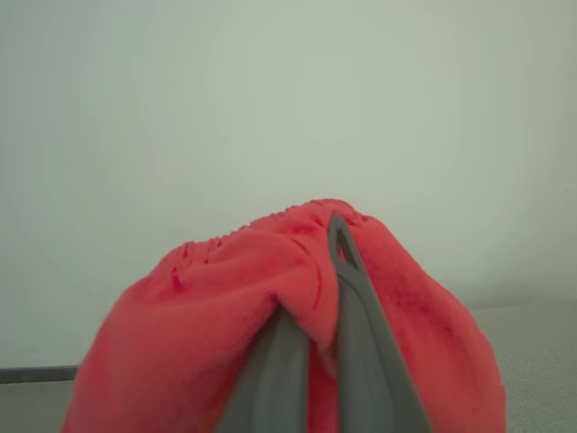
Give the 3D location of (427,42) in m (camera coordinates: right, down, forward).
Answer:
(0.273, -0.341, 0.562)

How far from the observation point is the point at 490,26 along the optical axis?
1.844 ft

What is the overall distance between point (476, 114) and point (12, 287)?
1.089m

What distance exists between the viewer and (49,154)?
0.559 metres

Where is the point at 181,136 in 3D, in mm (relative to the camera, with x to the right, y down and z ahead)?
(-202, -152, 577)

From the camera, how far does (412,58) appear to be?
0.571 meters

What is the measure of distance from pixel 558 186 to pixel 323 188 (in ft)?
2.255

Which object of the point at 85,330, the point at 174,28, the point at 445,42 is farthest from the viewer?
the point at 85,330

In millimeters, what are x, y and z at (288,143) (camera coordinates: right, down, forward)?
(1, -149, 612)

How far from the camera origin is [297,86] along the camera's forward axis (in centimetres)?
56.4

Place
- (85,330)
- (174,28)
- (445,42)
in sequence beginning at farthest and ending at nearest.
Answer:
(85,330), (445,42), (174,28)

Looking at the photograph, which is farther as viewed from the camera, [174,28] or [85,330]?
[85,330]

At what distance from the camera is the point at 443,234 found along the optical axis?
30.98 inches

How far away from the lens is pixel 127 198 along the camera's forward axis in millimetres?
614

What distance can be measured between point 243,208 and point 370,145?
0.309 metres

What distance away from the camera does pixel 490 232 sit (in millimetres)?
807

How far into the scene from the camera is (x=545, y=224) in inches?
32.45

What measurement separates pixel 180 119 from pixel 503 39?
0.674 metres

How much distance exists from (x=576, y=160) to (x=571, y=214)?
0.603 ft

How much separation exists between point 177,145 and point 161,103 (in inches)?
3.07

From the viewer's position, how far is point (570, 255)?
2.835ft

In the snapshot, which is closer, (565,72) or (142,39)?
(142,39)

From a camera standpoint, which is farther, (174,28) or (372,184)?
(372,184)
